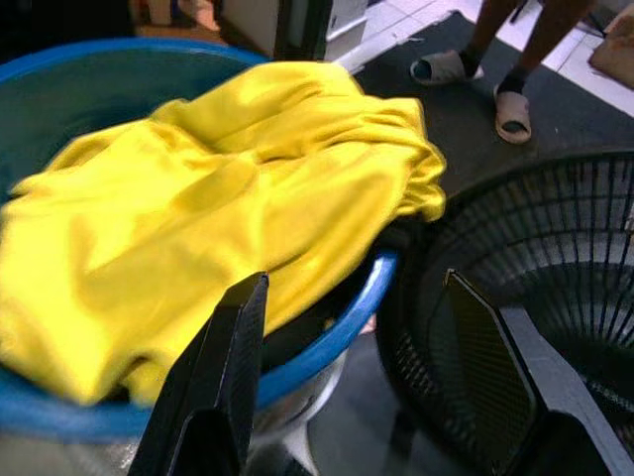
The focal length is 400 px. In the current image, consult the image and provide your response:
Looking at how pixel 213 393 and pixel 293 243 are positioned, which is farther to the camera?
pixel 293 243

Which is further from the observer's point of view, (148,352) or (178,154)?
(178,154)

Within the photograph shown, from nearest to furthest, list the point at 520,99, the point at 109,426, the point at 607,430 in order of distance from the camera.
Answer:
the point at 607,430 < the point at 109,426 < the point at 520,99

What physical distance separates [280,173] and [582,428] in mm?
221

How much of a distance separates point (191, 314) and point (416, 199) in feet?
0.490

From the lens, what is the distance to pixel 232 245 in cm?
21.6

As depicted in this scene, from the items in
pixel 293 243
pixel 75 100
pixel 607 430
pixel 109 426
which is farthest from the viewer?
pixel 75 100

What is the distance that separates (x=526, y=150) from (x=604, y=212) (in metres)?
1.039

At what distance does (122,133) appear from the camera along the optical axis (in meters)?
0.347

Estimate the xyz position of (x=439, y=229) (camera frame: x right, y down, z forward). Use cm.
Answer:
(9.1, -0.5, 29.7)

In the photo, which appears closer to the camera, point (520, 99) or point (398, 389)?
point (398, 389)

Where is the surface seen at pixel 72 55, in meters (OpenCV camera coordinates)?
(-0.183, -0.136, 0.299)

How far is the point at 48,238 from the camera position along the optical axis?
263 millimetres

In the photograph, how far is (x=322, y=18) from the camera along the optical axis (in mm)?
1060

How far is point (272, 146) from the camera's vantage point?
0.993ft

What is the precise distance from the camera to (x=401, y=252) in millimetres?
247

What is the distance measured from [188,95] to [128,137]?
6.6 cm

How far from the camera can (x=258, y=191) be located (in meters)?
0.242

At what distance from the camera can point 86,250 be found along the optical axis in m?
0.256

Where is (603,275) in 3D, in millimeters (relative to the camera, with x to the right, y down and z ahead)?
(195, 26, 270)

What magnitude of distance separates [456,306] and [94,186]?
0.965ft

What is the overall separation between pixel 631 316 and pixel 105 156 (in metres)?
0.415

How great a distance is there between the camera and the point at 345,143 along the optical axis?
26.8 centimetres
